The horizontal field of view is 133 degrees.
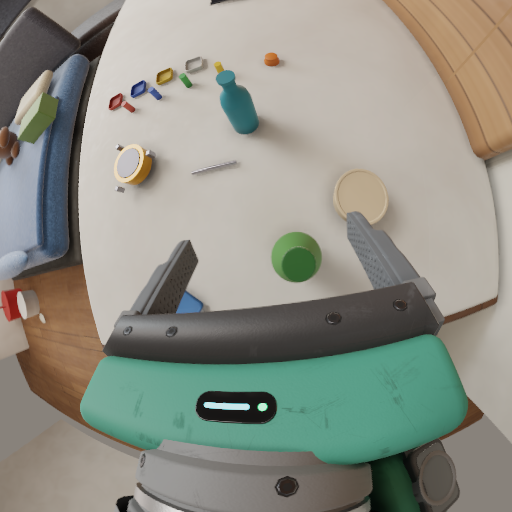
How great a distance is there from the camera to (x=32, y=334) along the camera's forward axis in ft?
6.134

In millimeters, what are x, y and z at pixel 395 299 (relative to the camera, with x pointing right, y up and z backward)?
(41, -13, -56)

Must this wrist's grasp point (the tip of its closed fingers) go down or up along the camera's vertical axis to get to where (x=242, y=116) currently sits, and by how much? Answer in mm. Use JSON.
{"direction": "up", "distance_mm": 268}

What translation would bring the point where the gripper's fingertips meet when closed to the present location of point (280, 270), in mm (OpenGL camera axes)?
(23, -31, -129)

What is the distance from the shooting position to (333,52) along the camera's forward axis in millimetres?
405

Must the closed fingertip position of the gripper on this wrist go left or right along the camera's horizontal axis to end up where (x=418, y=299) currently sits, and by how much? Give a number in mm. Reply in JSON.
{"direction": "right", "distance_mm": 40}

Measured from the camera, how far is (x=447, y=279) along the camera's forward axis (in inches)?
15.94

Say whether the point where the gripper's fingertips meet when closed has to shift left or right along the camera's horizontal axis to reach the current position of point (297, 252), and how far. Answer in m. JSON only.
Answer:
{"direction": "right", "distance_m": 0.031}

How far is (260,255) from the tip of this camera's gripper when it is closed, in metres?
0.326

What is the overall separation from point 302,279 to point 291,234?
0.314 ft

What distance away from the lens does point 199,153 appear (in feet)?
1.589

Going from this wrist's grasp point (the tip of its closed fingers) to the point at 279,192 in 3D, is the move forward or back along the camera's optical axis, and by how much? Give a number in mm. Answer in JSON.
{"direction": "forward", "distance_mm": 309}

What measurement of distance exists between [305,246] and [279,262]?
0.038m

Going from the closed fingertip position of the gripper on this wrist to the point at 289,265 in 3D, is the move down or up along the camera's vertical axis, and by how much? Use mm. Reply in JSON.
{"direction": "down", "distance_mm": 22}

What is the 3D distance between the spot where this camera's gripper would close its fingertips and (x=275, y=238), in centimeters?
32.0

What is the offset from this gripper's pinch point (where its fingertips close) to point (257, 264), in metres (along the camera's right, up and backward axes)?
(-0.005, -0.031, -0.328)

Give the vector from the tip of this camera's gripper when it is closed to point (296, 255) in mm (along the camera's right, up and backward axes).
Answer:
(31, -12, -57)

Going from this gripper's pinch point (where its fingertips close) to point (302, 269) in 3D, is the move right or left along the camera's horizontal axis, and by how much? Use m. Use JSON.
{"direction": "right", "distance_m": 0.037}

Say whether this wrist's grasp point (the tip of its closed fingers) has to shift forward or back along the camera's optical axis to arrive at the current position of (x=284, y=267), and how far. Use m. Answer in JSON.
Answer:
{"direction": "forward", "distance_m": 0.059}
